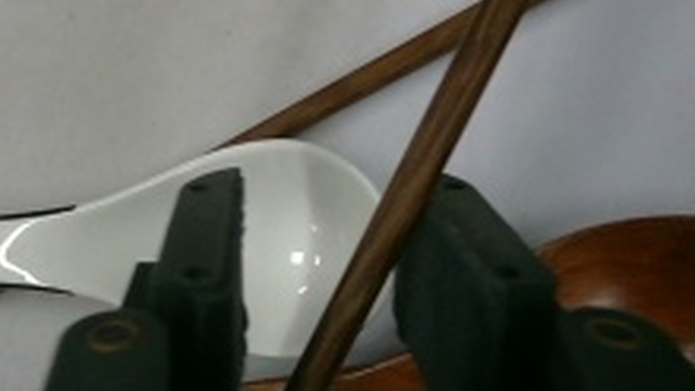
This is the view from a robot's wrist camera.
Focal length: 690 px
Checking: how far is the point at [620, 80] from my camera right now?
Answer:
Roughly 151 millimetres.
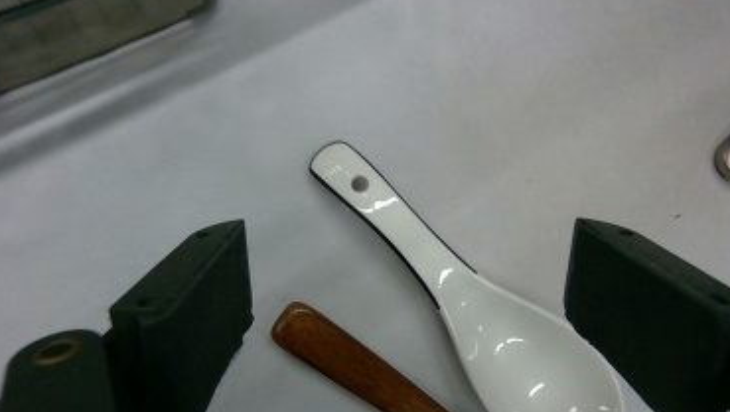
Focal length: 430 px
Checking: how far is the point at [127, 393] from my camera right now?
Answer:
Roughly 65 millimetres.
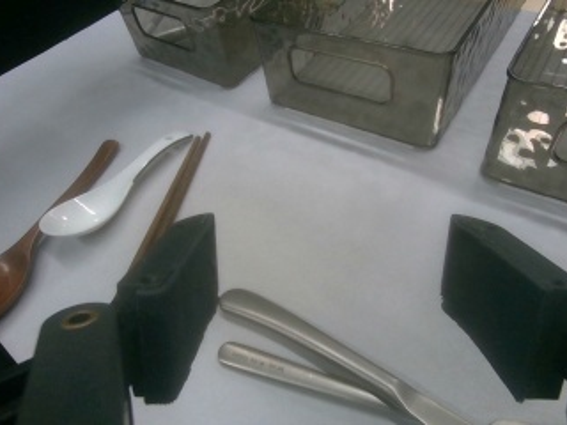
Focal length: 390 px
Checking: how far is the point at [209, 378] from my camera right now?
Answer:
Roughly 203 millimetres.
